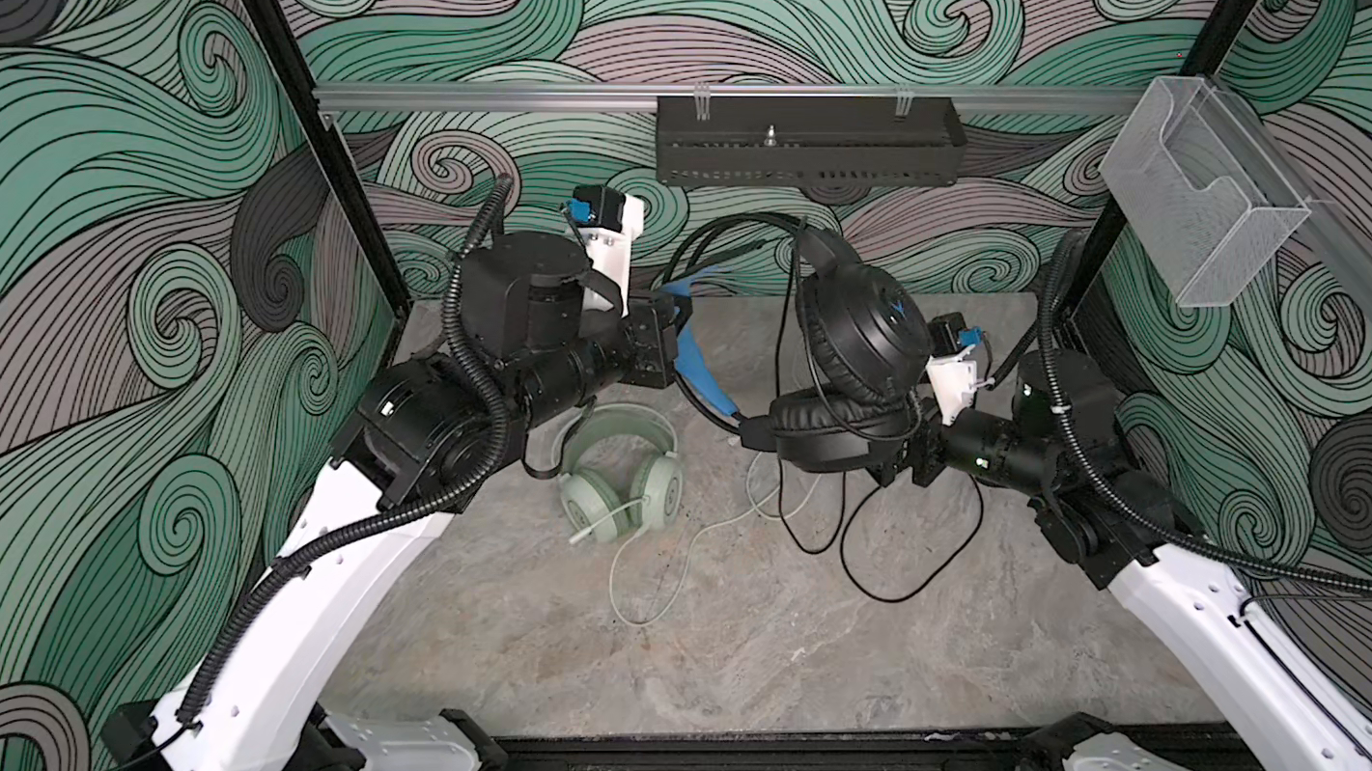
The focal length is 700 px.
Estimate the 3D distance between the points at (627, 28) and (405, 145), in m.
0.389
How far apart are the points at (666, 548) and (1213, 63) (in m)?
0.974
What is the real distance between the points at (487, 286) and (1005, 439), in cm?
44.1
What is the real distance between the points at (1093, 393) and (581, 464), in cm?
70.7
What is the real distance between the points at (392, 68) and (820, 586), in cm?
90.7
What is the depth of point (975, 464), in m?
0.608
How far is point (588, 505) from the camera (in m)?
0.887
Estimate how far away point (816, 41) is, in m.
0.946
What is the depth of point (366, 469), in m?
0.386
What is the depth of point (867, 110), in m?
0.980
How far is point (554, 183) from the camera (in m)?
1.121
